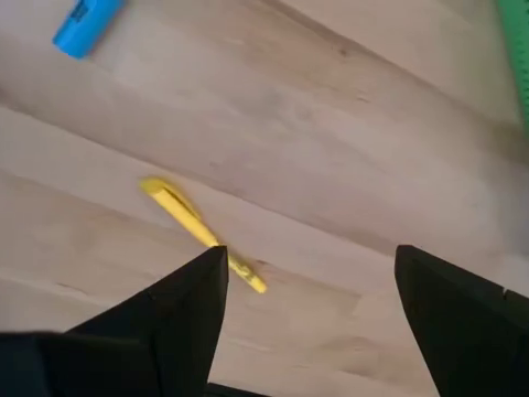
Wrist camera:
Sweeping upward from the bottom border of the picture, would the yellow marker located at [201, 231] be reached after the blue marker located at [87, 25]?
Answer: no
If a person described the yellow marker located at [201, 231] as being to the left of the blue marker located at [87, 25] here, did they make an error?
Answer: yes
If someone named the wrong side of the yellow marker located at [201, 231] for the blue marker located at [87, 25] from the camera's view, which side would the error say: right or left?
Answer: right
